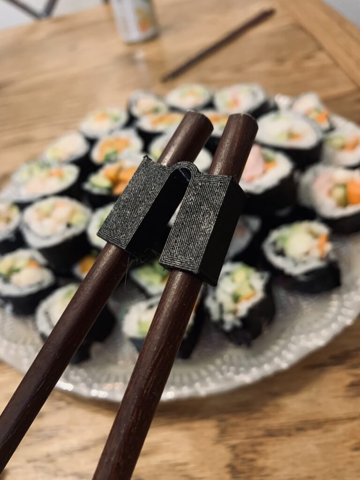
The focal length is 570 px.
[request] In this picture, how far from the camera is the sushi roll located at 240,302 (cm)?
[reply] 35.4 centimeters
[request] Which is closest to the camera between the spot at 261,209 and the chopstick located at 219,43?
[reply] the spot at 261,209
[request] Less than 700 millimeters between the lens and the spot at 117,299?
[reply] yes
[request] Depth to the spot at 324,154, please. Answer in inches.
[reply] 16.6 inches
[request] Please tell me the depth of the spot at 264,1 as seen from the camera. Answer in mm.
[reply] 638 millimeters
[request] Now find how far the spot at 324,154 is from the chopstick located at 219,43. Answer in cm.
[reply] 23.3 centimeters
